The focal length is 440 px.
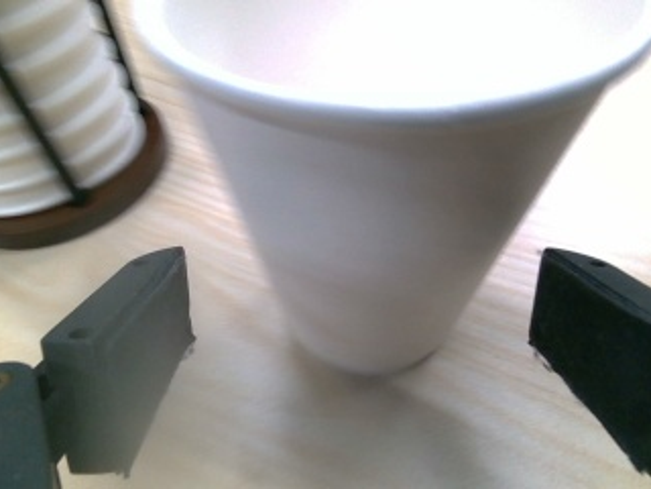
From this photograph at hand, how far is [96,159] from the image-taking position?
18.1cm

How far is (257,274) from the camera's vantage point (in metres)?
0.17

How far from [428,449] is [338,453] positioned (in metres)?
0.03

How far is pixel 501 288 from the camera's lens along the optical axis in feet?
0.52

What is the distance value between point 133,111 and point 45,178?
5.2 centimetres

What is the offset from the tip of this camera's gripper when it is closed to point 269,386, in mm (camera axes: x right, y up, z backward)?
(-25, -36, -27)

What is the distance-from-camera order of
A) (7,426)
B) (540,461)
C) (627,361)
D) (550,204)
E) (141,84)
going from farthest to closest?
(141,84)
(550,204)
(540,461)
(627,361)
(7,426)

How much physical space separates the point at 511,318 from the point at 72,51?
0.18 meters

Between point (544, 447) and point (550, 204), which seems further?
point (550, 204)

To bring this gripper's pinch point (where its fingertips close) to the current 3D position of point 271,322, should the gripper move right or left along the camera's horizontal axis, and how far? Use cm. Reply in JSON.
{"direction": "left", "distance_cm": 2.6}

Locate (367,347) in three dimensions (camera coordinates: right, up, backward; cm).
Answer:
(1.2, -2.9, -12.3)

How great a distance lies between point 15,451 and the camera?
1.88 inches

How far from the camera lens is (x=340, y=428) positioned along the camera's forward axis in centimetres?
13.0

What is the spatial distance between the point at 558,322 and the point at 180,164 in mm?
179

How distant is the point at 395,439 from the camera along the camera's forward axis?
127 millimetres

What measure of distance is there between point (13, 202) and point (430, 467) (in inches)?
6.98

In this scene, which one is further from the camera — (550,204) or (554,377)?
(550,204)

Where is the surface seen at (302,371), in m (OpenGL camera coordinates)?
(-0.007, -0.041, -0.142)

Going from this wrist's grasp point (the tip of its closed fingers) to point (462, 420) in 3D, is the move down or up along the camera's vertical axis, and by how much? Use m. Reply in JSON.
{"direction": "down", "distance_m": 0.043}

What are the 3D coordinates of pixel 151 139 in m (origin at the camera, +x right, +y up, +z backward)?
(-0.082, 0.049, -0.207)

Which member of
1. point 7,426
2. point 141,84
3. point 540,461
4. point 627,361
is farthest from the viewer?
point 141,84

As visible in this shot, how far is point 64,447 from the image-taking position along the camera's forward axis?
0.212 feet

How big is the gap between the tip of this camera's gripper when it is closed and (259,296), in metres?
0.06

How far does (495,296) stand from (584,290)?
77 millimetres

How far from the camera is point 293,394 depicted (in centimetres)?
13.7

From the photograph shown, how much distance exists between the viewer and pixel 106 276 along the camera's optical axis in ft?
0.56

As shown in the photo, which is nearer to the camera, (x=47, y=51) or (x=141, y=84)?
(x=47, y=51)
